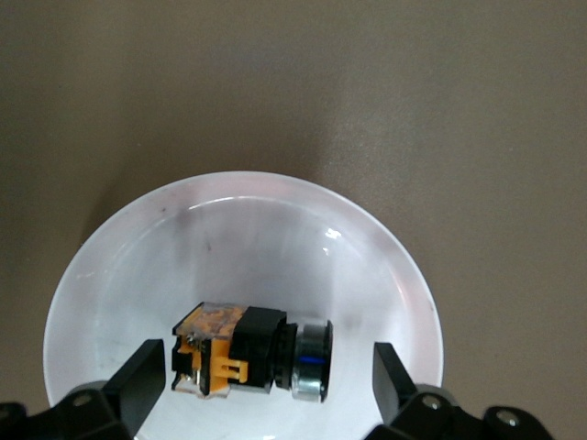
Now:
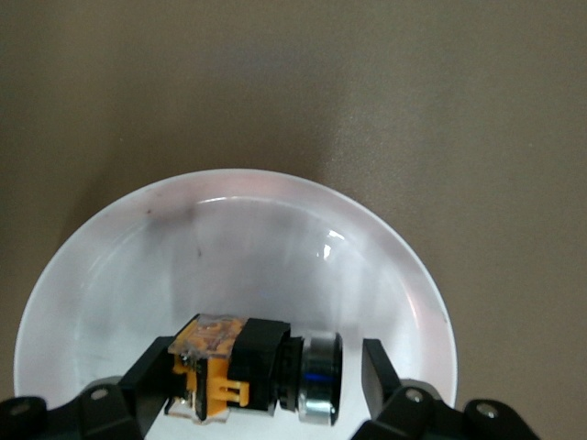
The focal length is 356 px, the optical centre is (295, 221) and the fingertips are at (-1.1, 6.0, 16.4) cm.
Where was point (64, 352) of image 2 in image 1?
[86, 338]
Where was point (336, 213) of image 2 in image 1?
[333, 212]
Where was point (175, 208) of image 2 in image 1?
[187, 207]
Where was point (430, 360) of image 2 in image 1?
[420, 346]
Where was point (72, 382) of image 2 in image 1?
[93, 365]
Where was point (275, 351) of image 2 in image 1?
[271, 335]
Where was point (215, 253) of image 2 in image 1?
[223, 247]
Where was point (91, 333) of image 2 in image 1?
[110, 320]
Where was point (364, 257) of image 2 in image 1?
[359, 252]
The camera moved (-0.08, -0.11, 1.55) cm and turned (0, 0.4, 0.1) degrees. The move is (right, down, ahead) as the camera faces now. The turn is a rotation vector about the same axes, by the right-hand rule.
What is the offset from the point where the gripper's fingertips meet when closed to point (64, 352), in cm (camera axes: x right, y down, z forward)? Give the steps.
Match in image 1: (86, 338)
Lens distortion: small
Corrected for the turn = (86, 338) rotated by (0, -0.4, -0.1) degrees = (83, 339)
Shift in x = 83 - 64 = 19 px
Pixels from centre = 83 - 295 = -212 px
Depth = (focal length * move right - pixels from centre * move ahead) / shift = (356 * (-0.08) - (-212) * 1.55) / 19 = (-28.48 - (-328.6)) / 19 = 300.12 / 19 = 15.8 cm
Right of the camera: about -10.4 cm
Down from the camera: about 5.9 cm
Offset = (right, down, depth) - fingertips = (-10.4, 5.9, 15.8) - (-1.1, 6.0, 16.4) = (-9.3, -0.1, -0.6) cm
If I closed now, would that point be between the fingertips? no
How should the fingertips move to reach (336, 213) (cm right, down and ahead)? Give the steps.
Match in image 1: (333, 212)
Lens distortion: small
Corrected for the turn = (333, 212) rotated by (0, -0.4, -0.1) degrees = (330, 212)
Shift in x = 330 - 336 = -6 px, too small to triangulate
Estimated depth: about 15.0 cm
Right of the camera = (x - centre x) * depth / focal length = (336 - 295) * 15.0 / 356 = 1.7 cm
Down from the camera = (y - centre y) * depth / focal length = (213 - 221) * 15.0 / 356 = -0.3 cm
Offset = (right, down, depth) - fingertips = (1.7, -0.3, 15.0) - (-1.1, 6.0, 16.4) = (2.8, -6.3, -1.4) cm
If I closed now, would that point be between the fingertips? no
